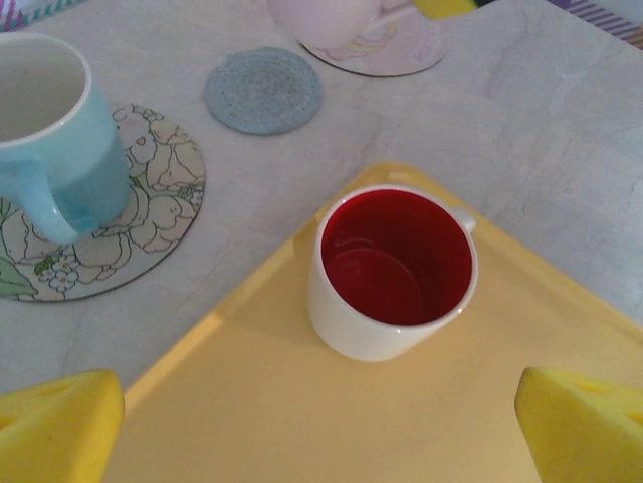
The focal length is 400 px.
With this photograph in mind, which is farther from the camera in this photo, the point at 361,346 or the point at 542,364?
the point at 542,364

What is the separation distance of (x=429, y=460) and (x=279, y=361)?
0.106m

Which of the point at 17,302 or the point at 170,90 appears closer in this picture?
the point at 17,302

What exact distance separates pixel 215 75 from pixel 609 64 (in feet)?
1.396

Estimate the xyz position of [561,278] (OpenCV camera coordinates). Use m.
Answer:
(0.181, 0.026, 0.288)

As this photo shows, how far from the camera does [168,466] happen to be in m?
0.217

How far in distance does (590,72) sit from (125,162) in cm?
47.2

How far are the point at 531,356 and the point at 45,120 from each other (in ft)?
1.181

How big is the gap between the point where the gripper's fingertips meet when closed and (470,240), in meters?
0.147

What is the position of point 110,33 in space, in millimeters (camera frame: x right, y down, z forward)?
(-201, -204, 381)

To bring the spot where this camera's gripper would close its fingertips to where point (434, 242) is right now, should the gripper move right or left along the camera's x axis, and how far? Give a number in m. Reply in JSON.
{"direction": "right", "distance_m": 0.070}

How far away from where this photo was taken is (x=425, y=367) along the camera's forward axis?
0.839ft

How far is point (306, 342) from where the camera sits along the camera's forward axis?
256 millimetres

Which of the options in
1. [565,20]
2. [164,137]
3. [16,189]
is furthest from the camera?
[565,20]

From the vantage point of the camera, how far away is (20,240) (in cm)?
27.1

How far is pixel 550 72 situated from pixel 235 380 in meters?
0.436

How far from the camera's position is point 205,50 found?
382 millimetres

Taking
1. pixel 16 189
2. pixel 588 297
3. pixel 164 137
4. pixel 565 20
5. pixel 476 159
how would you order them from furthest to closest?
pixel 565 20
pixel 476 159
pixel 164 137
pixel 588 297
pixel 16 189

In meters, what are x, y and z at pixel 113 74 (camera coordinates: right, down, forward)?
(-0.185, -0.153, 0.356)

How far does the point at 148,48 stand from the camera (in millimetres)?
376

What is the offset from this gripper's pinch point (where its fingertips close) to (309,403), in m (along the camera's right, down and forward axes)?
(-0.004, 0.062, 0.147)

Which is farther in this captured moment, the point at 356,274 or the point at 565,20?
the point at 565,20

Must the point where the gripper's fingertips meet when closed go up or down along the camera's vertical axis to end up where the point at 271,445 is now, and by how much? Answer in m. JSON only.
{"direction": "down", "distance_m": 0.082}

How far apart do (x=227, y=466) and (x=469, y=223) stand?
0.200 m

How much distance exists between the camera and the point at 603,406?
2.76 inches

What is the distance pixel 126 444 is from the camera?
220mm

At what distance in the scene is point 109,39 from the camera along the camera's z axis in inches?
14.85
